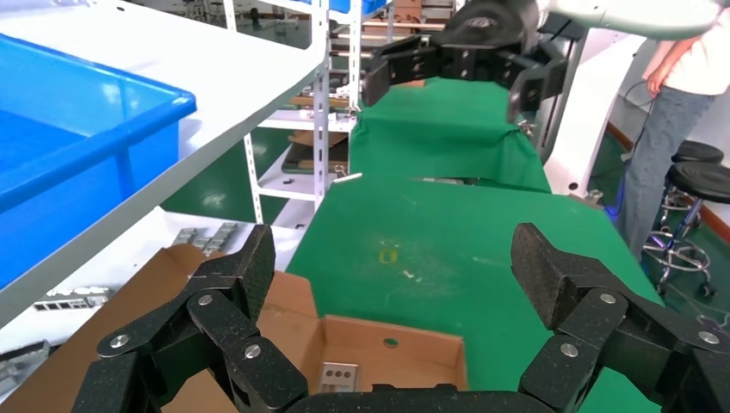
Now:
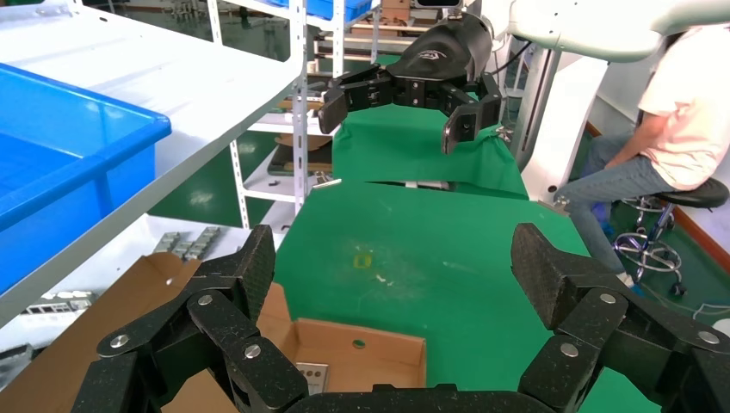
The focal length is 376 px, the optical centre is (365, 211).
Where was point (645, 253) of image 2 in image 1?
[670, 252]
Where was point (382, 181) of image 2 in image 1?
[403, 176]
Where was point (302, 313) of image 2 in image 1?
[329, 310]
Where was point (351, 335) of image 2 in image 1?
[382, 334]
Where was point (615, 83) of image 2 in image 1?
[634, 79]
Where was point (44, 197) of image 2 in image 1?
[61, 171]
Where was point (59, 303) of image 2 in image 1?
[76, 299]
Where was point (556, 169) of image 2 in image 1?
[576, 166]
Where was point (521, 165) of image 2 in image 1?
[542, 161]
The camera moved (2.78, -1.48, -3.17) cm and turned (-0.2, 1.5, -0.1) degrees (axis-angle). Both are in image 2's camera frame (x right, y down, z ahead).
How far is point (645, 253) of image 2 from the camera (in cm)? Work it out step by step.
In image 1: (670, 252)
Lens distortion: small
With the camera's turn undone = (670, 252) rotated by (0.2, -1.5, 0.1) degrees = (654, 250)
Disparity in x = 654 - 645 = 9 px, too small to triangulate
Depth by eye ≈ 187.2 cm
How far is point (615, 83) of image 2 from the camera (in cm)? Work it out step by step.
In image 1: (634, 79)
Lens distortion: small
With the camera's turn undone = (634, 79) rotated by (0.2, -1.5, 0.1) degrees = (620, 80)
Disparity in x = 620 - 615 = 5 px, too small to triangulate
Depth by eye ≈ 298.4 cm
